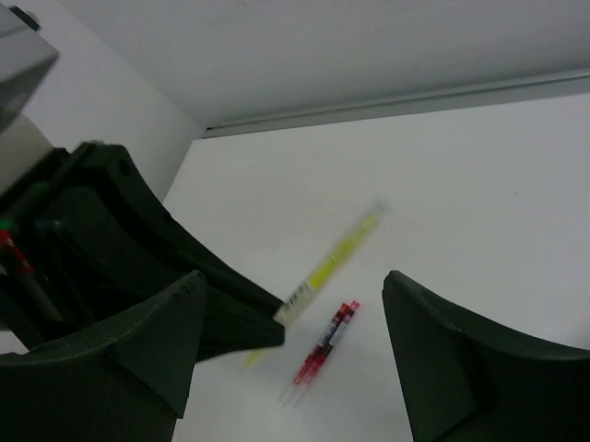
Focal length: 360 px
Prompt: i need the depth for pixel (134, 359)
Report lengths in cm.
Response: 8

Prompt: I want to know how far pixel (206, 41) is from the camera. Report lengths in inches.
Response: 25

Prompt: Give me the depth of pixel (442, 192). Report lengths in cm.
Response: 44

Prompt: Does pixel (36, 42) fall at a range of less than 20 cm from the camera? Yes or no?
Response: yes

